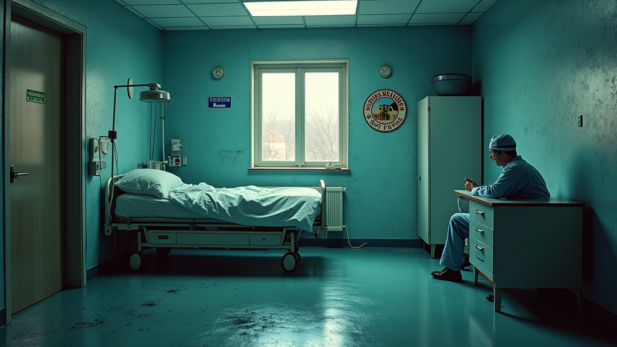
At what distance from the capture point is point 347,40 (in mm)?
5871

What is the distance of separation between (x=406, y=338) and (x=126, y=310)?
2.03 m

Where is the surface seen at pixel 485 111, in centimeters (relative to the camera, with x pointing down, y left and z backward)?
(-70, -199, -521)

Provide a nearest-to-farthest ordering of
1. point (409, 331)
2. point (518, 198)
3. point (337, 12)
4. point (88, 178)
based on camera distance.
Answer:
point (409, 331) < point (518, 198) < point (88, 178) < point (337, 12)

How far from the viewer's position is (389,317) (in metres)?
3.29

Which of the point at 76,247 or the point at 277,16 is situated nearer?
the point at 76,247

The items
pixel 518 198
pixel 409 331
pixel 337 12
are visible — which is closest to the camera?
pixel 409 331

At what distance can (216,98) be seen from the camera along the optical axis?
19.7ft

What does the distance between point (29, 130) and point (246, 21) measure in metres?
2.85

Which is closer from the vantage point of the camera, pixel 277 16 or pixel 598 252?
pixel 598 252

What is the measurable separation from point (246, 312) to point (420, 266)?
2216 mm

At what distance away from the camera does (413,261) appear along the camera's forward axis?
512 cm

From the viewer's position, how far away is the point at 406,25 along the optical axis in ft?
18.8

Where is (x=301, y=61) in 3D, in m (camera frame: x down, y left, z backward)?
(-1.43, 0.09, -5.95)

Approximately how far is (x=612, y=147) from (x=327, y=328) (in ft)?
7.19

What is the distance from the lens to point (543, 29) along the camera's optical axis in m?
3.82

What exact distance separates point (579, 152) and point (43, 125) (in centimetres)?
415

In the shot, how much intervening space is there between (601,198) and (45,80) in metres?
4.29

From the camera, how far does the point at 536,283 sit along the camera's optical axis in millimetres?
3311

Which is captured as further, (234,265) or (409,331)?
(234,265)

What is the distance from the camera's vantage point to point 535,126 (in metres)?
4.00

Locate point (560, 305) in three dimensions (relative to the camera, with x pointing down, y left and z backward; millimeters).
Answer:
(1011, -1922, -3549)

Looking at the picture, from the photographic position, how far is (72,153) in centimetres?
407
